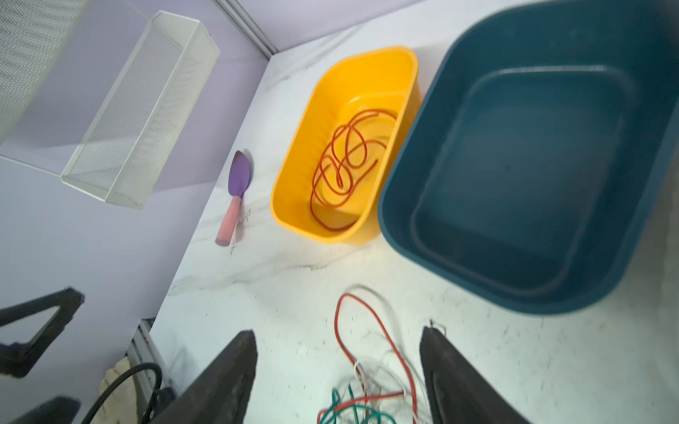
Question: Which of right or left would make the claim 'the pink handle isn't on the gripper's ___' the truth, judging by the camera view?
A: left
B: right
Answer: B

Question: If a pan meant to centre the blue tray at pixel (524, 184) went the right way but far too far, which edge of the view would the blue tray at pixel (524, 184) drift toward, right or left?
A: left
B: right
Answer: A

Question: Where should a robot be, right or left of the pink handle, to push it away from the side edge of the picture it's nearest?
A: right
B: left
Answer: B

